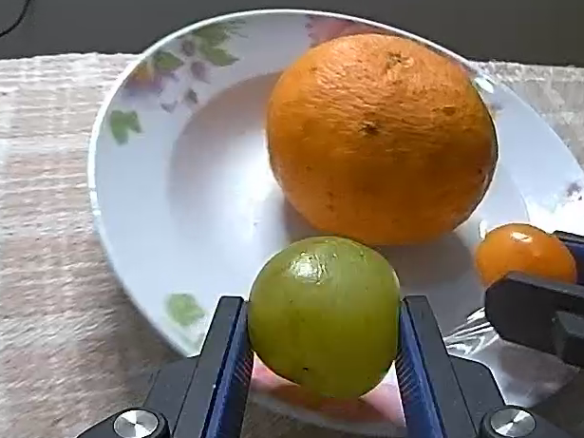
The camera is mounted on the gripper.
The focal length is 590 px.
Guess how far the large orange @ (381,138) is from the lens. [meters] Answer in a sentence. The large orange @ (381,138) appears at a camera distance of 0.159 meters.
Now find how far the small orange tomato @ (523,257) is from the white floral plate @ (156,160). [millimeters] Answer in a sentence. From the white floral plate @ (156,160) to the small orange tomato @ (523,257) it is 113 millimeters.
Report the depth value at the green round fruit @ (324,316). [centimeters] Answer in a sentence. The distance from the camera to the green round fruit @ (324,316) is 10.8 centimeters.
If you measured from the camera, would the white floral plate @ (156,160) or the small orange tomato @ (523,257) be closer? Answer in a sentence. Comparing the white floral plate @ (156,160) with the small orange tomato @ (523,257), the nearer to the camera is the small orange tomato.
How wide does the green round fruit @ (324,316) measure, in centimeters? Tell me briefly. The green round fruit @ (324,316) measures 3.0 centimeters across.
